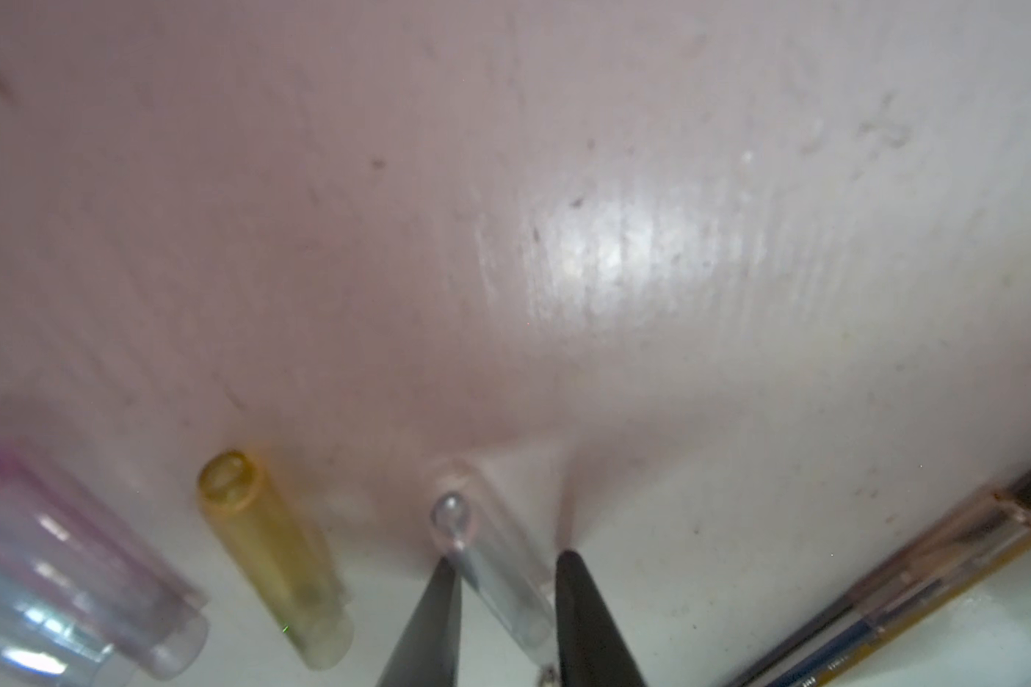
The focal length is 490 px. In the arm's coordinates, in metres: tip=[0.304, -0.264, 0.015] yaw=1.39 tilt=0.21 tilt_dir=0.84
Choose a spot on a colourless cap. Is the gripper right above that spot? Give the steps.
Colourless cap: pixel (502, 591)
Going straight down, the gripper lands at: (506, 565)
Error right in the picture ~ -0.002 m
Error up in the picture ~ -0.008 m
Picture right, in the arm's axes = (cos(yaw), sin(yaw)) = (cos(1.39), sin(1.39)) = (0.180, 0.984)
Picture up, in the arm's axes = (-sin(yaw), cos(yaw)) = (-0.984, 0.180)
Move = error right * picture right + error up * picture up = -0.002 * (0.180, 0.984) + (-0.008) * (-0.984, 0.180) = (0.008, -0.003) m
Target = tip + move = (0.304, -0.264) + (0.008, -0.003) = (0.312, -0.267) m
Distance to move = sqrt(0.008**2 + (-0.003)**2) = 0.009 m
Lined up (within 0.02 m)? 0.009 < 0.02, so yes
